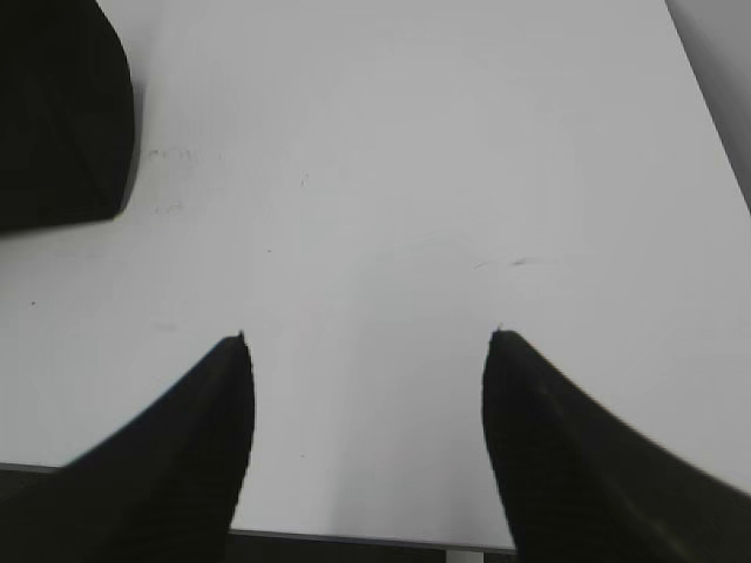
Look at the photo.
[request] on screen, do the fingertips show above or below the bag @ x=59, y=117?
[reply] Below.
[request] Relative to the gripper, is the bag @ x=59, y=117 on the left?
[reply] Yes.
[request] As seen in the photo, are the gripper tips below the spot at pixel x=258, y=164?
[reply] Yes.
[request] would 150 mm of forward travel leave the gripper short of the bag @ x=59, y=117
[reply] Yes.
